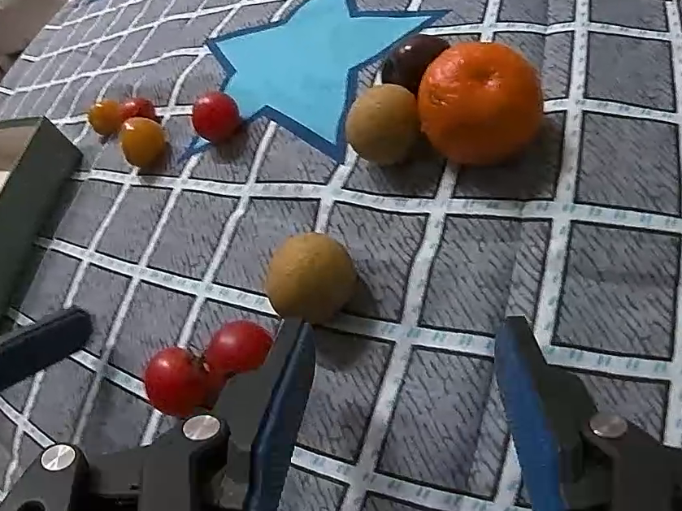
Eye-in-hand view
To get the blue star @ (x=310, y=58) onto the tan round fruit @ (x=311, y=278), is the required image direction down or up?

down

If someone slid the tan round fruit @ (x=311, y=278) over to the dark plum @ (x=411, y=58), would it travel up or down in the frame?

up

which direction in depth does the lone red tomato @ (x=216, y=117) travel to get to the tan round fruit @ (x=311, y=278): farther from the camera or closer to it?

closer

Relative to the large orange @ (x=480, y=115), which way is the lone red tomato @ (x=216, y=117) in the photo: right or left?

left

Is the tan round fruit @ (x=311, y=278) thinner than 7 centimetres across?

Yes

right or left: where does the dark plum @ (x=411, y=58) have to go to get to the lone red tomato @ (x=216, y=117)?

left

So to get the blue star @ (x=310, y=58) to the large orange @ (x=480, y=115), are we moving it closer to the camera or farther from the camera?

closer

